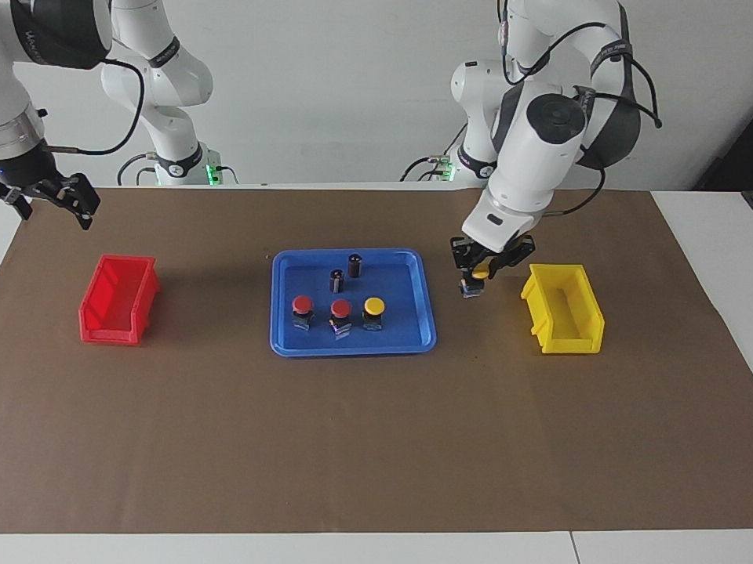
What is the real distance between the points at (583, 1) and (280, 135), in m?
1.31
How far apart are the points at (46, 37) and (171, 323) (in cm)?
60.0
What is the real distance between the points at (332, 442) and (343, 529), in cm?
14.2
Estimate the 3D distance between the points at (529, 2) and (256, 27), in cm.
103.6
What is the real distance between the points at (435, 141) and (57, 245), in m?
1.39
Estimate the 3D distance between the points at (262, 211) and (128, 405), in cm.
54.9
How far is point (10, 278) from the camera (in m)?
1.06
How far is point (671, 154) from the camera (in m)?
2.01
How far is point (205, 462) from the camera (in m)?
0.84
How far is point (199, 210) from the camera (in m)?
1.20
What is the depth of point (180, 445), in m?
0.86
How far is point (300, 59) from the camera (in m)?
1.61
